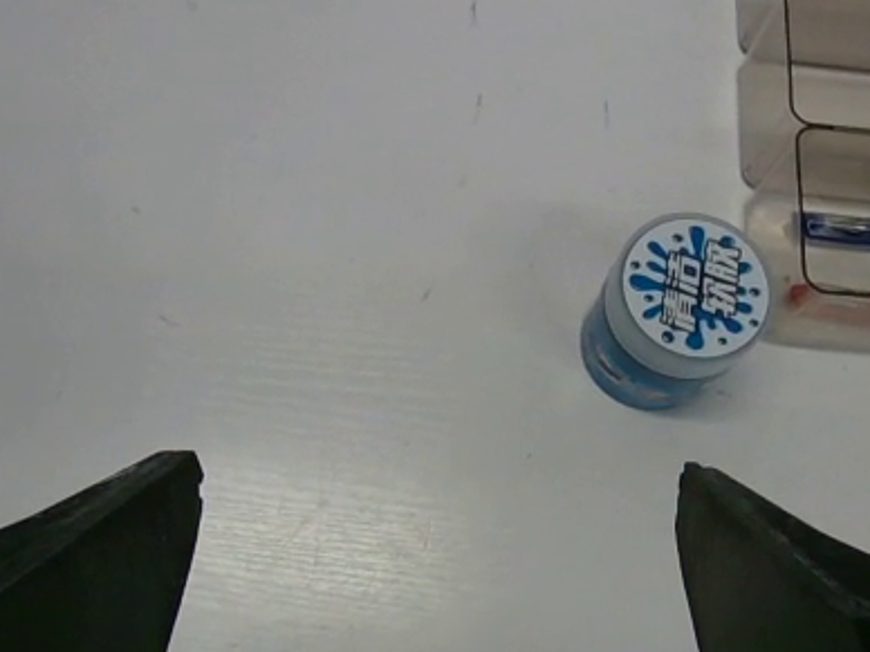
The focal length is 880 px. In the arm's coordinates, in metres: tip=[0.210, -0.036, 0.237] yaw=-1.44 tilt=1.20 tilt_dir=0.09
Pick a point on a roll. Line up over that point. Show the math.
Roll: at (678, 305)
Where the gripper would land: (402, 590)
Offset right in the image ≈ 0.101 m
Offset up in the image ≈ 0.103 m
Image right, in the arm's axes = (cos(yaw), sin(yaw)) = (cos(-1.44), sin(-1.44)) = (0.130, -0.991)
Image up, in the arm's axes = (-sin(yaw), cos(yaw)) = (0.991, 0.130)
Move = offset right × image right + offset up × image up = 0.101 × (0.130, -0.991) + 0.103 × (0.991, 0.130) = (0.115, -0.087) m
New position = tip + move = (0.210, -0.036) + (0.115, -0.087) = (0.325, -0.123) m
Distance to move = √(0.115² + (-0.087)²) = 0.144 m
Lined up before the move (within 0.02 m)? 0.144 ≥ 0.02, so no
